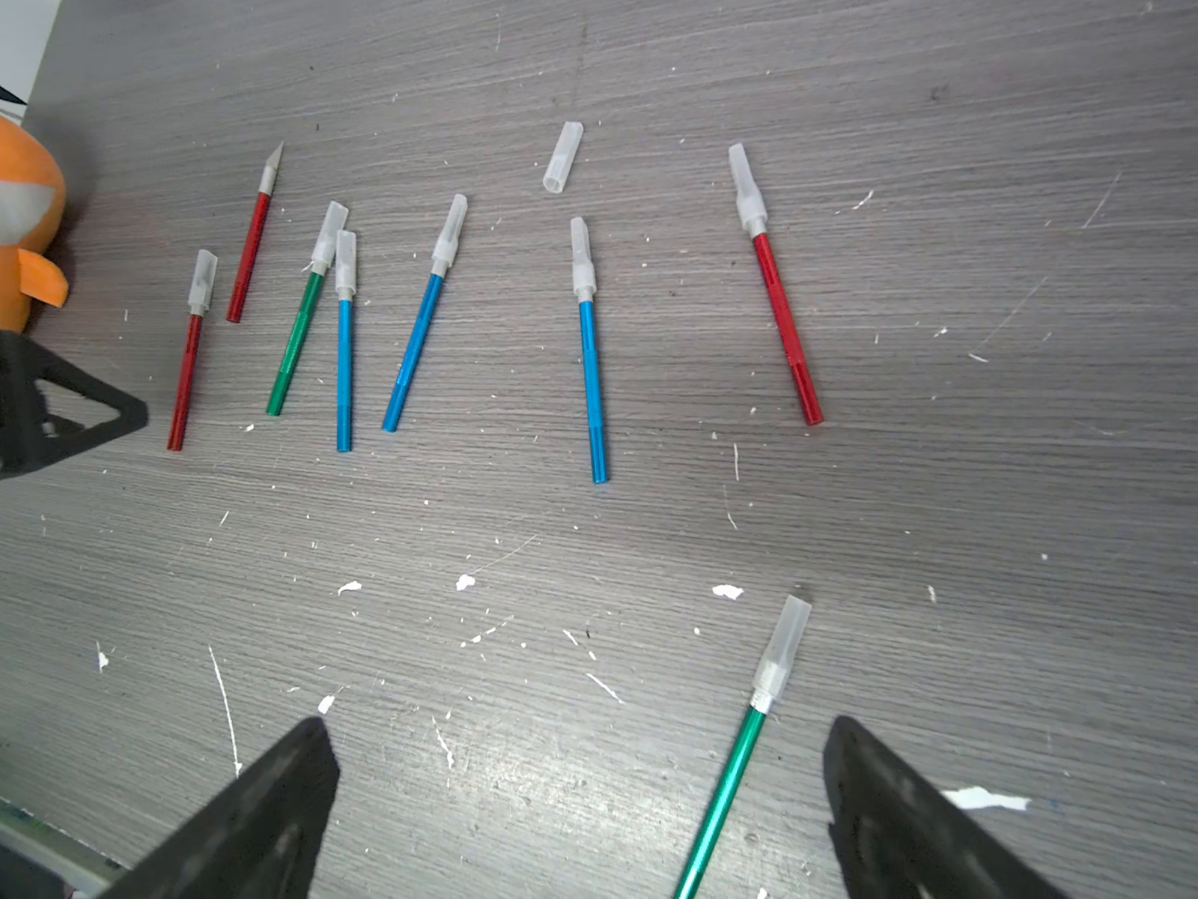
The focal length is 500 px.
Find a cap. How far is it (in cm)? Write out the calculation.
Location: (564, 154)
Edges: (550, 191), (575, 121)
Apparent size = √((575 − 550)² + (191 − 121)²) = 74 px
Real size ≈ 4.5 cm
Distance from the camera = focal length × real size ÷ apparent size = 500 × 4.5 ÷ 74 = 30.4 cm
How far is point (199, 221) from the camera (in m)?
0.41
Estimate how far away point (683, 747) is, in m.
0.23
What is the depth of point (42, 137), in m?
0.52
